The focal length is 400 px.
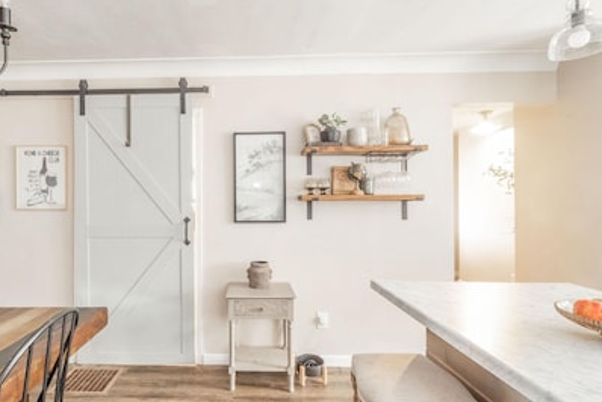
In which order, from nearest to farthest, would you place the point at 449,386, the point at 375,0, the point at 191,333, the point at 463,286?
the point at 449,386
the point at 463,286
the point at 375,0
the point at 191,333

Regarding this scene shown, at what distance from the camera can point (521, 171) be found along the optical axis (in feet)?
13.3

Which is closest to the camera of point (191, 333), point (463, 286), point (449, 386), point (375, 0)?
point (449, 386)

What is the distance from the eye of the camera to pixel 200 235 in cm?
321

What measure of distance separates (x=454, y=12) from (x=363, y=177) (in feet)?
3.97

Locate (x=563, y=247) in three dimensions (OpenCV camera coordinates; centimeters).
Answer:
(200, 36, 351)

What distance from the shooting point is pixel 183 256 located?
3.16m

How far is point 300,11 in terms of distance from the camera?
2.47m

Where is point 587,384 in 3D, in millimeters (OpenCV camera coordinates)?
(606, 398, 978)

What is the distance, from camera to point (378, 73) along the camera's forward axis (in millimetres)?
3365

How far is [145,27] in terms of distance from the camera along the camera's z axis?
253 centimetres

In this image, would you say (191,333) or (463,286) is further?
(191,333)

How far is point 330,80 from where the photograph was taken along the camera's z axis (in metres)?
3.33

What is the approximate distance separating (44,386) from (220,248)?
2.06m

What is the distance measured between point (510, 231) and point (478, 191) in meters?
0.67

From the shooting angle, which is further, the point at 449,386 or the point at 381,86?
the point at 381,86

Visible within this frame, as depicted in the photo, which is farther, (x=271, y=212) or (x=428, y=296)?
(x=271, y=212)

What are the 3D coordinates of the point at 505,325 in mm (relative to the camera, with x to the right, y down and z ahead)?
(625, 392, 1379)

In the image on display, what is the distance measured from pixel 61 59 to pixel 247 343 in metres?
2.74

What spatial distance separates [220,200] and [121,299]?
1145 mm

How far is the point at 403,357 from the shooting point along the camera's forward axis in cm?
172

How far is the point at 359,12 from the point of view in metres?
2.55

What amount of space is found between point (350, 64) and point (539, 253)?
2.27 metres
